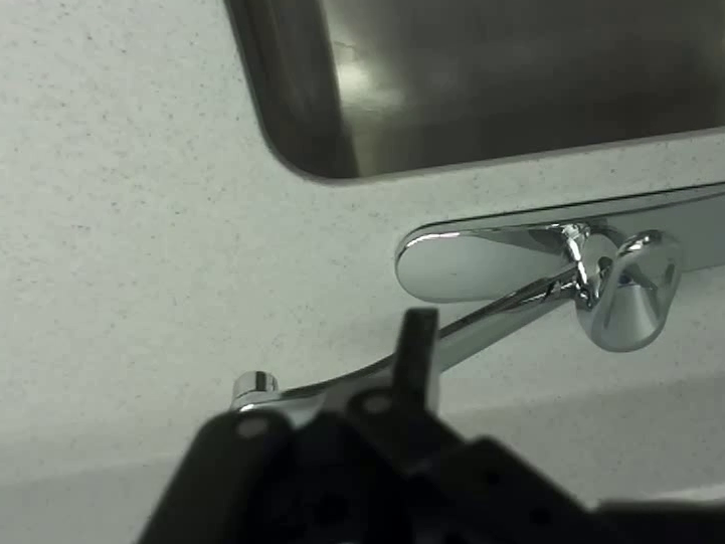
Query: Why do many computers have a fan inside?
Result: The fan moves air through the machine to keep its parts from overheating.
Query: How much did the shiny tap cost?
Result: I can't tell the price of the tap from a photo.
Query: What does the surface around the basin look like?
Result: It is a pale countertop with small dark speckles.
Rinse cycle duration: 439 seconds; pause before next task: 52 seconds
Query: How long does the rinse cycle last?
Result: 439 seconds
Query: In this picture, how far from the camera is the spout at (497, 323), in m?
Result: In camera coordinates, the spout at (497, 323) has a depth of 0.41 m.
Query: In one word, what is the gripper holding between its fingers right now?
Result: Nothing
